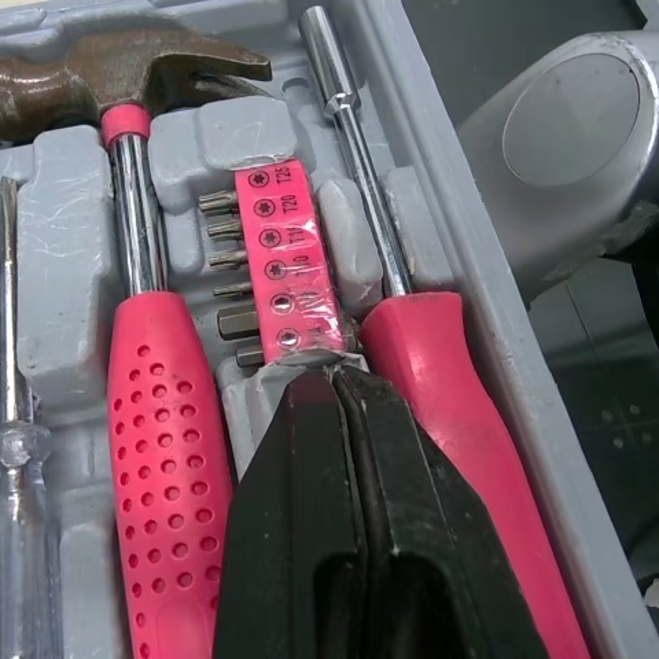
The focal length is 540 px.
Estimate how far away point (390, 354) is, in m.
0.104
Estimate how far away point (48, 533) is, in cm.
9.8
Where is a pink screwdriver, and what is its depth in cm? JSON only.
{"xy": [449, 385], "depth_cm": 9.8}
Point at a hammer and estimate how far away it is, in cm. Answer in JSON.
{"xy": [154, 398], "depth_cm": 9.9}
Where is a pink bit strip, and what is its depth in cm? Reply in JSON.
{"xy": [276, 262], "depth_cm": 11.0}
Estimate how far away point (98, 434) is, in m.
0.105
